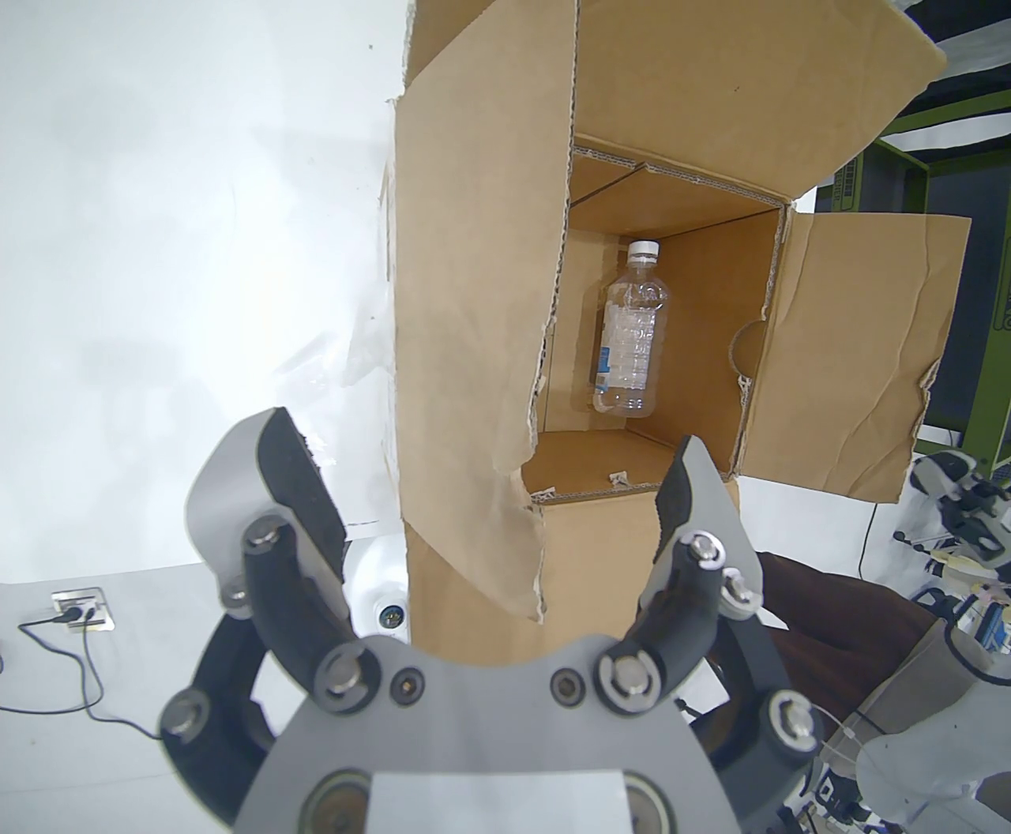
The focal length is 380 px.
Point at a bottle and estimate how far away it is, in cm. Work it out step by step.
Position in the image: (630, 331)
Edge pixels: (619, 417), (643, 240)
Size in the image = √((643 − 619)² + (417 − 240)²) = 179 px
True size ≈ 18.8 cm
Depth = focal length × true size ÷ size in the image = 380 × 18.8 ÷ 179 = 39.9 cm
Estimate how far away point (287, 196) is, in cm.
31.0
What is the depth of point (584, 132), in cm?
21.7
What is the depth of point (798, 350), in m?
0.306
